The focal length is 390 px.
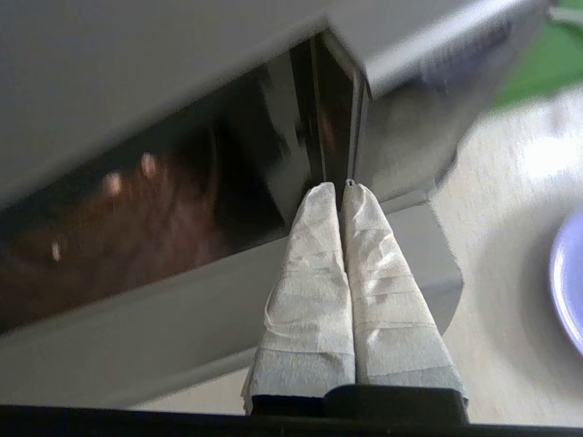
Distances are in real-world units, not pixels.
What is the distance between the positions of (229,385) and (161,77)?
29.8cm

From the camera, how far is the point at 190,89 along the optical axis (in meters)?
0.142

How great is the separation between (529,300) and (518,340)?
0.040 meters

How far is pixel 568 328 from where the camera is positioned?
0.341m

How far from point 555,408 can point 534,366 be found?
0.130 ft

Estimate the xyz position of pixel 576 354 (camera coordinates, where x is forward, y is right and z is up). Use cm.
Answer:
(36.2, 27.0, -12.9)

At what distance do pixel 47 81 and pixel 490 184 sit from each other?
39.4 centimetres

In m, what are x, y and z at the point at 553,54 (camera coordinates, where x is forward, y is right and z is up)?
(0.405, 0.277, 0.173)

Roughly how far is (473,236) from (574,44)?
0.231 metres

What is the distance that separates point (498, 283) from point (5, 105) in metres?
0.406

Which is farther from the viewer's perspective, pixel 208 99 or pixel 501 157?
pixel 501 157

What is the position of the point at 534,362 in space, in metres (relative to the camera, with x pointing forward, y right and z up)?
(0.364, 0.231, -0.137)

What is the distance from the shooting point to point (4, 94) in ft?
0.480

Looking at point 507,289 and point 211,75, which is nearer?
point 211,75

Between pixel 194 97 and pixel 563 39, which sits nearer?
pixel 194 97

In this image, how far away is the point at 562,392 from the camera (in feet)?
1.168

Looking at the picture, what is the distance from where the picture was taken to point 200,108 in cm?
14.2

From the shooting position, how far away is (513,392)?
36.0 centimetres

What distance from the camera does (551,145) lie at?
1.323ft

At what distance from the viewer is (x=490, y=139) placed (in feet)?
1.356

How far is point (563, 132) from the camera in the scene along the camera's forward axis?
15.91 inches
